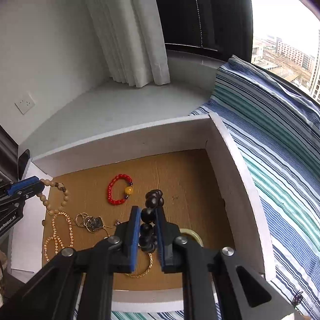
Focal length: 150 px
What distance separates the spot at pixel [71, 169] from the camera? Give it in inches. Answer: 14.1 in
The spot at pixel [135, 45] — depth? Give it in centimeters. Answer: 44.1 cm
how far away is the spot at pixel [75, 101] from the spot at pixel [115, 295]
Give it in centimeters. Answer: 79.9 cm
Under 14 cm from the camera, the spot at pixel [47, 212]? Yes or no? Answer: no
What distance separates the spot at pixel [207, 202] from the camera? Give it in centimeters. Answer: 28.0 cm
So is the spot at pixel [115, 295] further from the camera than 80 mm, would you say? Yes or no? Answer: yes
